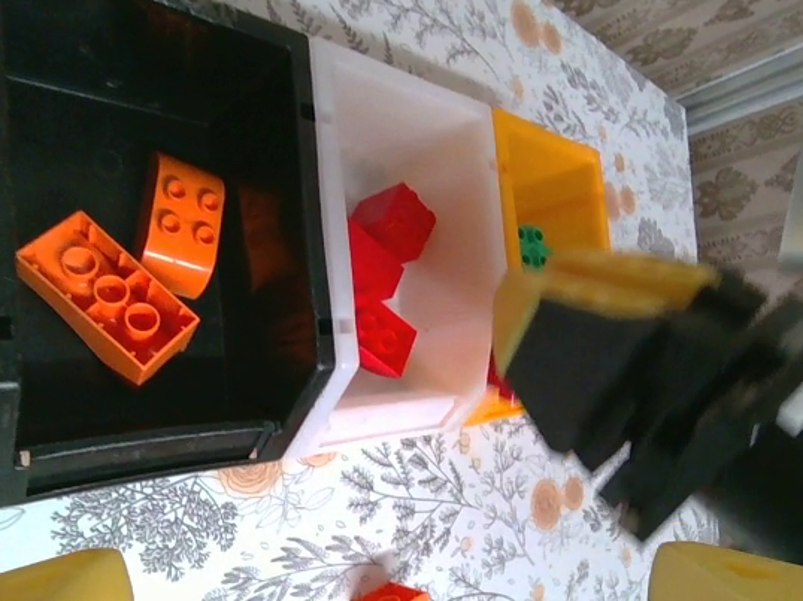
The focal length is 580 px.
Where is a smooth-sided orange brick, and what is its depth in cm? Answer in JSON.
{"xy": [178, 237], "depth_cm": 25.5}
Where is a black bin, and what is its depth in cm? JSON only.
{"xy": [69, 90], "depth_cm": 24.7}
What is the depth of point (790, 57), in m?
0.652
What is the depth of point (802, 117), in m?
0.669
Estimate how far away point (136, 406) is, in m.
0.256
